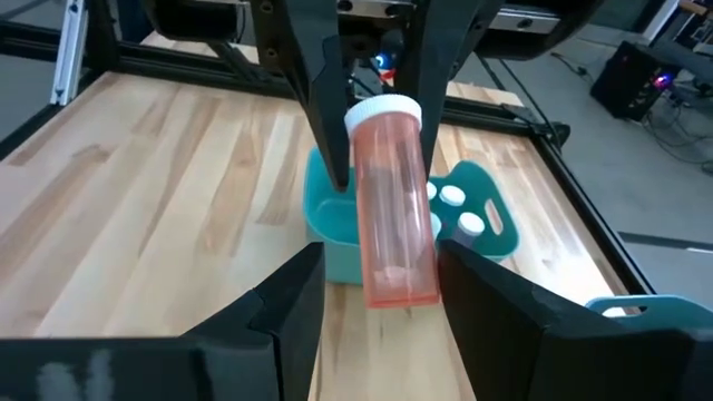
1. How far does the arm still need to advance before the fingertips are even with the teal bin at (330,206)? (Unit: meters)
Roughly 0.299 m.
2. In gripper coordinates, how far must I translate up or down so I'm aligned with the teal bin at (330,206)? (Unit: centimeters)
Down by 10.4 cm.
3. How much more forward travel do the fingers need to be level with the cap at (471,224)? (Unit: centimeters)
Roughly 23.2 cm.
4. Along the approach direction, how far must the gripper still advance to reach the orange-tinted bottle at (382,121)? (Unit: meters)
Roughly 0.016 m.
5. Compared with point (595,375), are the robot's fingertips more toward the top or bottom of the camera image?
Top.
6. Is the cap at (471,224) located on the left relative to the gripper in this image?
Nope.
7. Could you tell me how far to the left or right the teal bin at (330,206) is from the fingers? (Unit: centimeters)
Left by 3.9 cm.
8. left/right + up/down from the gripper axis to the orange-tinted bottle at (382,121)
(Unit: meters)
Left by 0.002 m, then up by 0.038 m.
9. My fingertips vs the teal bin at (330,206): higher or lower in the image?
Lower.
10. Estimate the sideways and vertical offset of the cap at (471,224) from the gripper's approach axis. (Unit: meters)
Right by 0.105 m, then down by 0.095 m.
